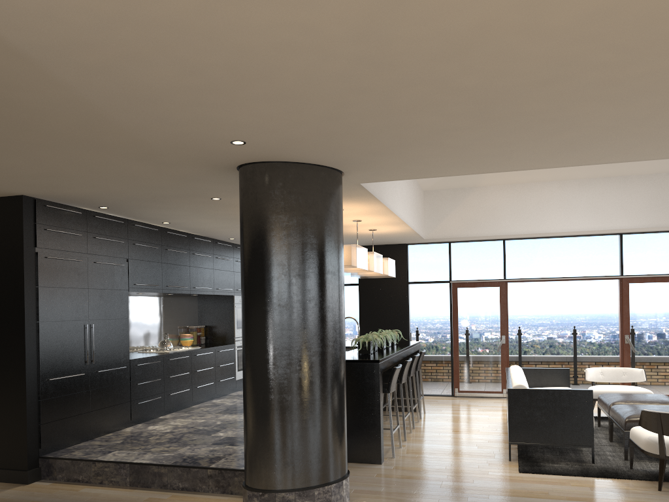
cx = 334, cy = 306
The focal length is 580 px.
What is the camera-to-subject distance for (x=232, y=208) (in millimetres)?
6448

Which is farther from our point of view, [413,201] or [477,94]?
[413,201]

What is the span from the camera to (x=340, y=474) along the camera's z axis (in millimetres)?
4668

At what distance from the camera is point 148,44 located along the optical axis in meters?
2.43

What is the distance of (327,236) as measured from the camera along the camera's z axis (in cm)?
460

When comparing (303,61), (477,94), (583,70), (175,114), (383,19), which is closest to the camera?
(383,19)

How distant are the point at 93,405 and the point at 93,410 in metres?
0.05

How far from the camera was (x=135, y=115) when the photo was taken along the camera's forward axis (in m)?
3.31

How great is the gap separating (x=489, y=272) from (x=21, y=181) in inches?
293

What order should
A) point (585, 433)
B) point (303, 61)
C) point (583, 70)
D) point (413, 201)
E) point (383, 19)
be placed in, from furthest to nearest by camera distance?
point (413, 201) > point (585, 433) > point (583, 70) > point (303, 61) > point (383, 19)

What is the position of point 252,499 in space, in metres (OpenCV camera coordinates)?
(-0.63, 1.49, 4.45)

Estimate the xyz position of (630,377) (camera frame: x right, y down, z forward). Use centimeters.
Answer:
(418, 101, 816)

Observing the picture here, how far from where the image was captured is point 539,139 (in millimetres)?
3957

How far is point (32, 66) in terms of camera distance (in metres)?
2.64

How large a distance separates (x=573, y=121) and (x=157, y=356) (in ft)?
18.8

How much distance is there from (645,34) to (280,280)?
9.17 ft

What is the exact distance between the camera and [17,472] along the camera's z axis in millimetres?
5456

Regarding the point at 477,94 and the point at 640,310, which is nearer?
the point at 477,94

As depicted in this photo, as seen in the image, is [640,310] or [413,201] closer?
[413,201]

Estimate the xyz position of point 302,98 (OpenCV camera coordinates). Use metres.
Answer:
(-0.17, -1.12, 3.10)

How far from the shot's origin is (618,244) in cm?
947

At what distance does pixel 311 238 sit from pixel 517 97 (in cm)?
190

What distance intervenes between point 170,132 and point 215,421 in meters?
4.39
